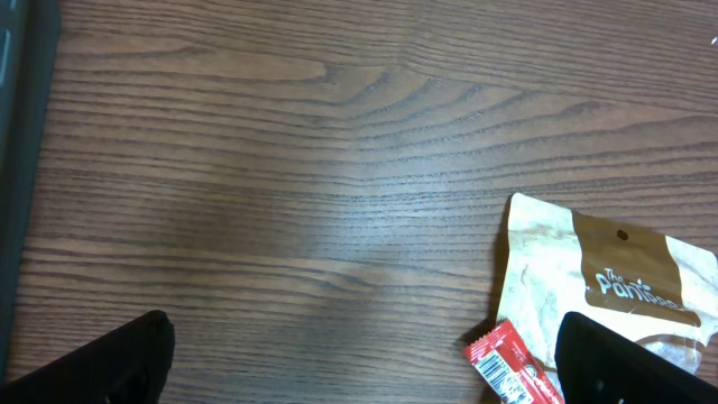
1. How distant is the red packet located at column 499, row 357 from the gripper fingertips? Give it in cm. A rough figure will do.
15
